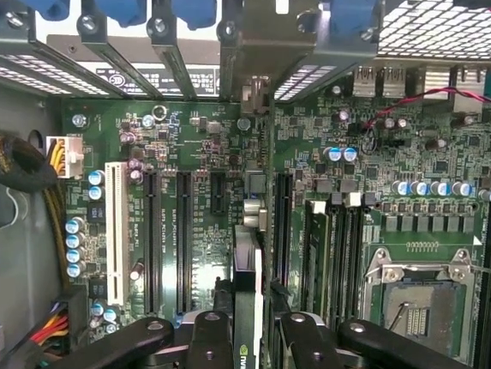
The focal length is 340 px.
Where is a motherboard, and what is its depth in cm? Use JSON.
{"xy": [380, 211], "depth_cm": 21.8}
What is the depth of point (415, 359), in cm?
8.1
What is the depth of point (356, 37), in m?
0.100
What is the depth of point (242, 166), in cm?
21.2
